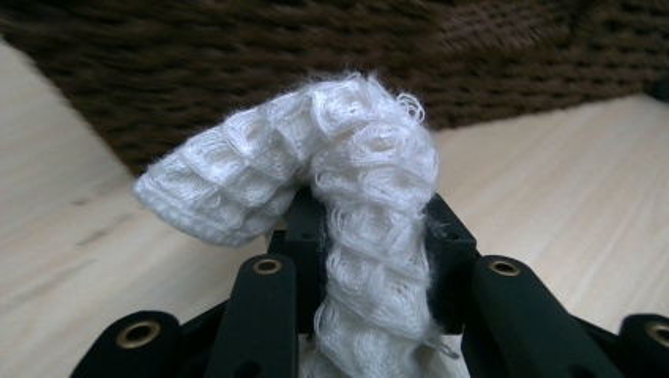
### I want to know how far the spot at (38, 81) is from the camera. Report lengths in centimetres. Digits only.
22.5

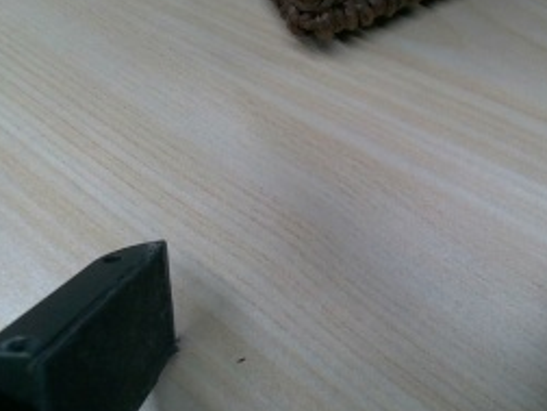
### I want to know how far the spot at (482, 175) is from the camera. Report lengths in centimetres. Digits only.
11.1

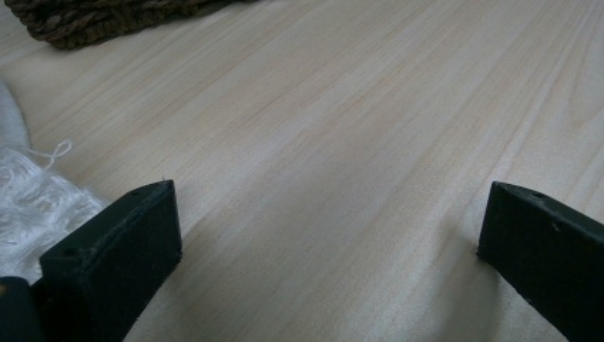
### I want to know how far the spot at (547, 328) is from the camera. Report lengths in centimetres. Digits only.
8.8

